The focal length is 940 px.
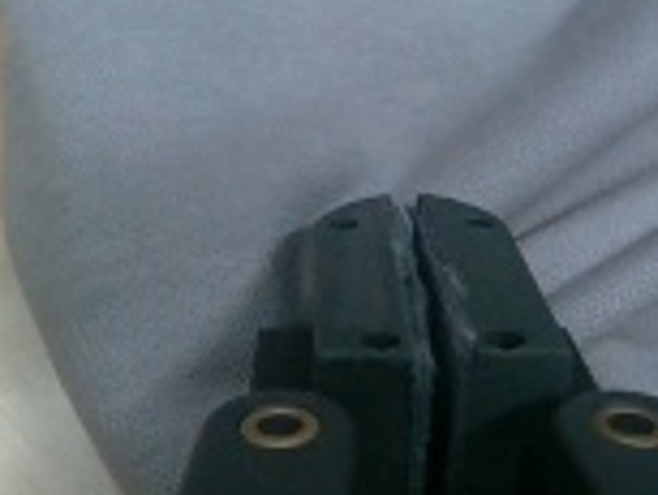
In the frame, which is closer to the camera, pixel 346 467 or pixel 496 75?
pixel 346 467

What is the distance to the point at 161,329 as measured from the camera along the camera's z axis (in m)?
0.09

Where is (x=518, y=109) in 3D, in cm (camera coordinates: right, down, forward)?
(2.2, -1.6, 10.7)

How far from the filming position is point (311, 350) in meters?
0.08

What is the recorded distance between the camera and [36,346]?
113 millimetres

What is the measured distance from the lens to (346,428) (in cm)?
7.0

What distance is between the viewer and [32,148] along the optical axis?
0.343 ft

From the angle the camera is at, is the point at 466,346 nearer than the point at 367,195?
Yes

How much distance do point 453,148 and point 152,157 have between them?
33 millimetres

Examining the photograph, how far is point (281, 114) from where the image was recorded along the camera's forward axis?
4.08 inches

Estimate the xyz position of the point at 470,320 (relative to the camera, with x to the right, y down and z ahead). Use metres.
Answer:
(0.012, 0.006, 0.077)

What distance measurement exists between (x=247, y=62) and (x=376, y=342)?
0.139 ft

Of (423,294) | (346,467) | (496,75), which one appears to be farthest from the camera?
(496,75)

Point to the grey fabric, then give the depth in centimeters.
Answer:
[604,10], 11.6 centimeters

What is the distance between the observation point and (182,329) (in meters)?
0.09

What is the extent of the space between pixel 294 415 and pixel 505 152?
4.5 cm

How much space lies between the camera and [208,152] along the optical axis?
101mm
